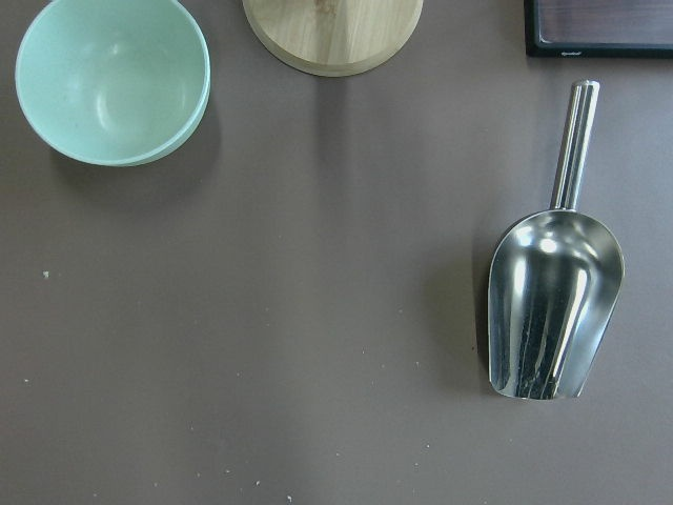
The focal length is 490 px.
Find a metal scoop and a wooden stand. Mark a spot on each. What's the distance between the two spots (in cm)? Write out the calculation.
Metal scoop: at (556, 304), depth ~ 37.0 cm
Wooden stand: at (330, 32), depth ~ 39.3 cm
Offset across the image ~ 27.8 cm
Depth offset = 39.3 - 37.0 = 2.3 cm
Total distance = sqrt(offset across the image**2 + depth offset**2) = sqrt(27.8**2 + 2.3**2) = 27.9 cm
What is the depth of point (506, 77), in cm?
40.7
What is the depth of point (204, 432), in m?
0.376
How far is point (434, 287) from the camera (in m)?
0.391
